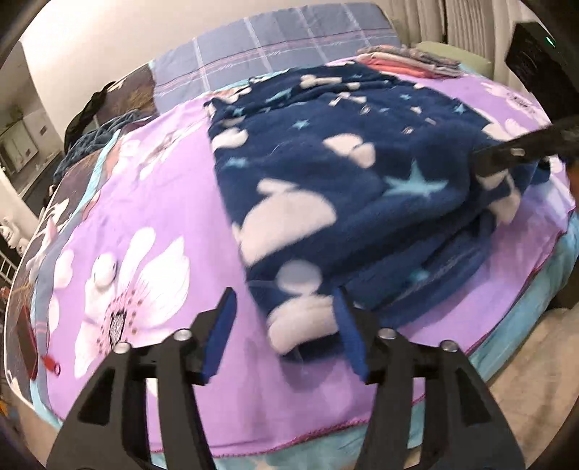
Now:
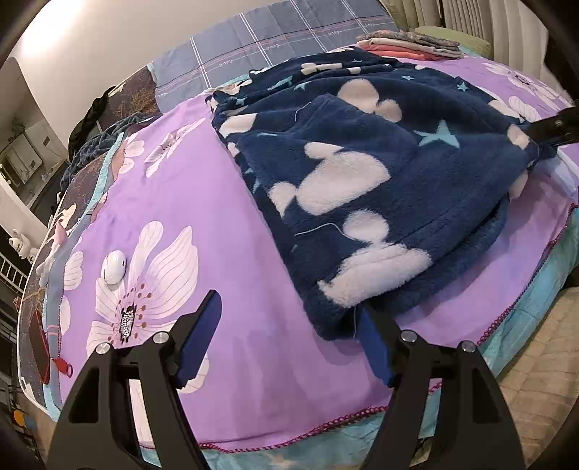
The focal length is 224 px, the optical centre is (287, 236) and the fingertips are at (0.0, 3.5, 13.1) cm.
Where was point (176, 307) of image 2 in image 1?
[168, 317]
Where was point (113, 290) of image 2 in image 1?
[102, 293]
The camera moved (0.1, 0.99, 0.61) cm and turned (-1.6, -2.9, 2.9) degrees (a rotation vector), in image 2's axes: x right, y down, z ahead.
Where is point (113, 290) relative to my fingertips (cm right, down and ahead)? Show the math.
In image 1: (102, 293)
Lens distortion: too large to triangulate
Depth by eye ≈ 23.0 cm
Right of the camera ≈ -23.8 cm
Down from the camera ≈ 7.4 cm
From the fingertips = (right, down, depth) − fingertips = (-23.8, 7.4, 23.0) − (0.0, 3.5, 13.1) = (-23.8, 3.9, 9.9) cm
Would the fingertips close on that exact spot? no
